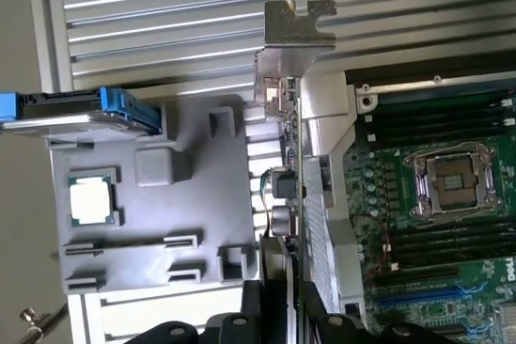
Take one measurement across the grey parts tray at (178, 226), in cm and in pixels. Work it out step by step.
True size ≈ 21.6 cm
Edges: (57, 204), (249, 187)
Size in the image = √((249 − 57)² + (204 − 187)²) = 193 px
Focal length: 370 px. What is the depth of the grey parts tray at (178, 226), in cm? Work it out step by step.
Depth = focal length × true size ÷ size in the image = 370 × 21.6 ÷ 193 = 41.4 cm
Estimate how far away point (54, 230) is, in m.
1.279
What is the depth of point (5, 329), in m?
1.277
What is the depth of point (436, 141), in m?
0.397
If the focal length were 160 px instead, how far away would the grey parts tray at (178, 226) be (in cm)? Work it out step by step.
Depth = focal length × true size ÷ size in the image = 160 × 21.6 ÷ 193 = 17.9 cm
